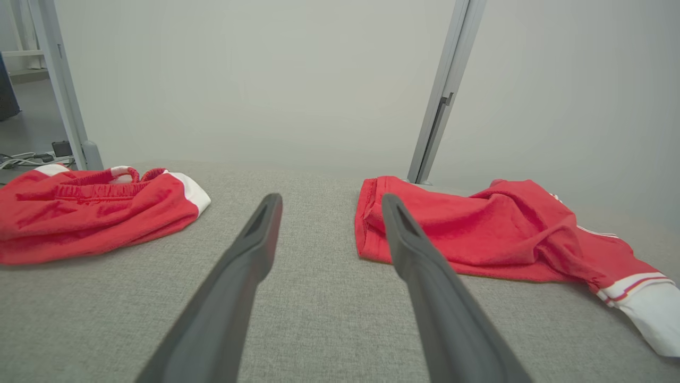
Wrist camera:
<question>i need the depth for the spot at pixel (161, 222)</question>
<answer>27.1 cm</answer>
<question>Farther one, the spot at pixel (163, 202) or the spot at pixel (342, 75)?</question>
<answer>the spot at pixel (342, 75)</answer>
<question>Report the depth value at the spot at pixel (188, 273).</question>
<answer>23.9 cm</answer>
